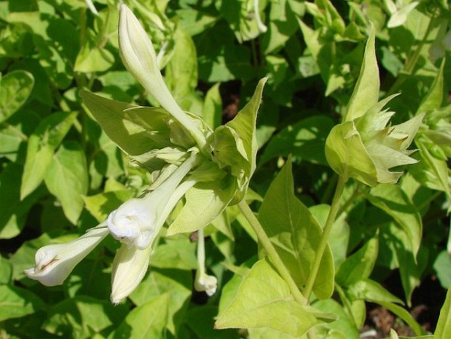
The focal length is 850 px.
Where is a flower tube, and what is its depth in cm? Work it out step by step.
Position in the image: (150, 70)
Opposite edges: (120, 10), (201, 149)
Size in the image = sqrt((201 - 120)**2 + (149 - 10)**2) = 161 px
Physical size ~ 5.0 cm
Depth = focal length * physical size / size in the image = 850 * 5.0 / 161 = 26.4 cm
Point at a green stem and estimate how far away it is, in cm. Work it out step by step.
Position in the image: (325, 235)
Opposite edges: (307, 299), (344, 177)
Size in the image = sqrt((344 - 307)**2 + (299 - 177)**2) = 127 px
Physical size ~ 4.7 cm
Depth = focal length * physical size / size in the image = 850 * 4.7 / 127 = 31.5 cm
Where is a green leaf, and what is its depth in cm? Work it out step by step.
Position in the image: (295, 233)
Opposite edges: (272, 182), (324, 298)
Size in the image = sqrt((324 - 272)**2 + (298 - 182)**2) = 127 px
Physical size ~ 5.2 cm
Depth = focal length * physical size / size in the image = 850 * 5.2 / 127 = 34.8 cm
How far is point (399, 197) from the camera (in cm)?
42.3
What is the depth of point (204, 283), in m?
0.373
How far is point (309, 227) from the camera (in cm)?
34.5
